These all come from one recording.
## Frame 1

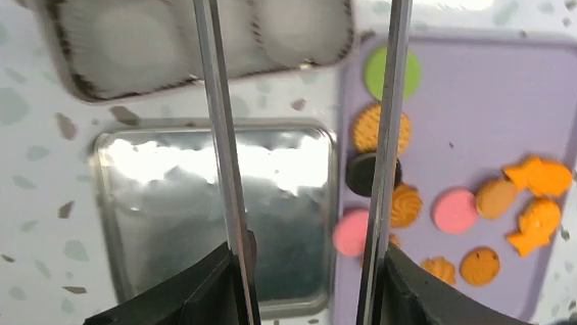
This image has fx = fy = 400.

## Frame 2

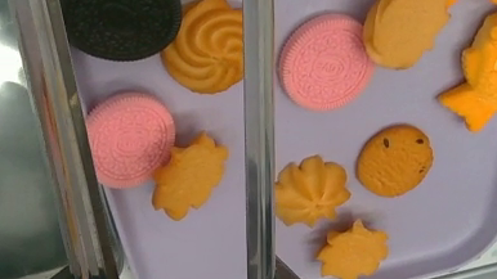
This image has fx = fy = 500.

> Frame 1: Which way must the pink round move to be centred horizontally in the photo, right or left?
left
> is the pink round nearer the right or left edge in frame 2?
right
